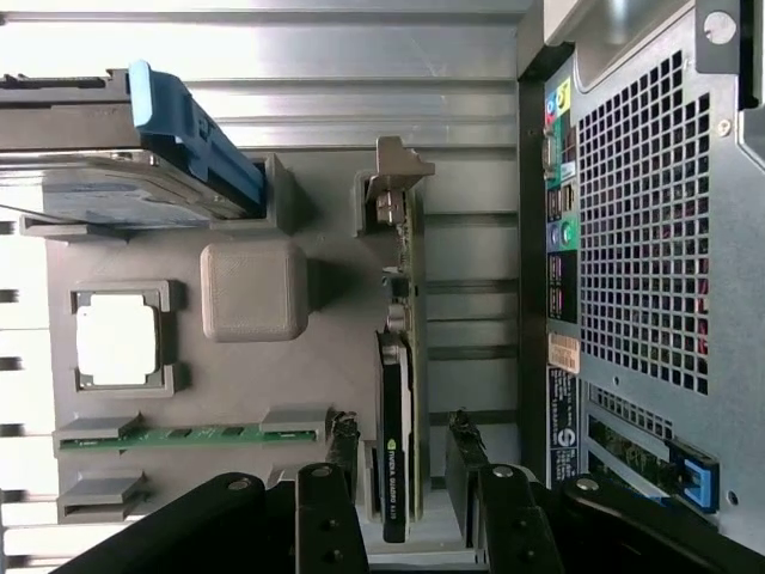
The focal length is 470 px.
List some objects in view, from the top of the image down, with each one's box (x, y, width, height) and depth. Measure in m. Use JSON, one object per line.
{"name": "hard drive", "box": [0, 62, 265, 166], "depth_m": 0.122}
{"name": "green RAM stick", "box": [60, 425, 256, 25], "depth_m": 0.258}

